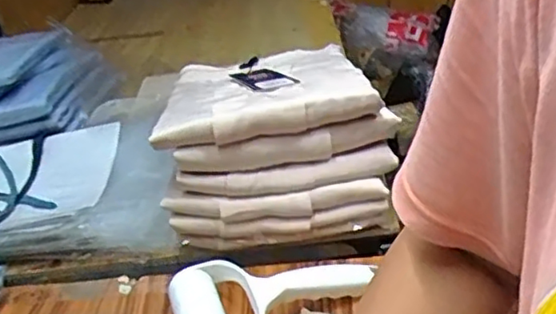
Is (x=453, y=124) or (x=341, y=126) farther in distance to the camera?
(x=341, y=126)

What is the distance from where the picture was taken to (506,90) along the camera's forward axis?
0.266 metres

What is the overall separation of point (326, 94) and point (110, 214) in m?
0.252

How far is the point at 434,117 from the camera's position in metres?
0.313

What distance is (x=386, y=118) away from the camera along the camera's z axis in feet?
1.956

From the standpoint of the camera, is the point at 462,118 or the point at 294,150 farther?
the point at 294,150

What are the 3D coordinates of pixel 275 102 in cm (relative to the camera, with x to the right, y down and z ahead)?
(-0.2, -5.0, 58.0)

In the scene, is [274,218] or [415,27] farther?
[415,27]

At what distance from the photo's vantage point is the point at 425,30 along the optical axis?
192.3 cm

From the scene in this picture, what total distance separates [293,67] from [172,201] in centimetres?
20.8

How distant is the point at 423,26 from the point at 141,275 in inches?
58.86

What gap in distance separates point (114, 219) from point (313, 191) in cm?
20.5

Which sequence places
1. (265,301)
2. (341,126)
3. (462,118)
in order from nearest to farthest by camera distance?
(462,118), (265,301), (341,126)

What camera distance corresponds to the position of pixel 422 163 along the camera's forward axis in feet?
1.069

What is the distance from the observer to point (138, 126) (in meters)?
0.831

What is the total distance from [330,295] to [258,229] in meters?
0.094

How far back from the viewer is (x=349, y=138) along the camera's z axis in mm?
591

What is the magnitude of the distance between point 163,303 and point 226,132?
6.97 inches

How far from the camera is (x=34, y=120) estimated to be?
2.779 ft

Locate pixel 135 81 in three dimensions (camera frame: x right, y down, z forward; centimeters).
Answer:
(-24.1, -12.8, 107.6)

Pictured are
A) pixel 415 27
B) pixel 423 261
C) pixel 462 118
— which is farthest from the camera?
pixel 415 27

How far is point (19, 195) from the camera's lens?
0.723 m

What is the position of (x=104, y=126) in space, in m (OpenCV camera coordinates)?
(-0.230, -0.041, 0.844)
